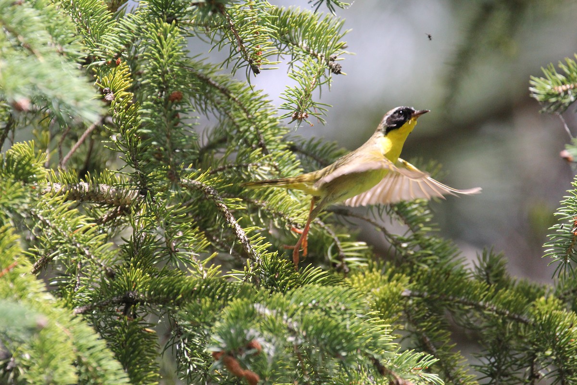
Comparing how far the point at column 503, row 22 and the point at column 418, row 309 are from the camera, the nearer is the point at column 418, row 309.
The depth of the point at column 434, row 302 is 353 millimeters.
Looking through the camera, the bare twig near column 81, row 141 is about 356 millimeters away.
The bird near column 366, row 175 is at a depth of 374 millimeters.
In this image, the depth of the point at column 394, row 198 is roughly 394 millimeters.
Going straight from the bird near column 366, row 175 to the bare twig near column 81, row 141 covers 169 millimeters.
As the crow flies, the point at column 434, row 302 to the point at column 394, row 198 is 74 millimeters.
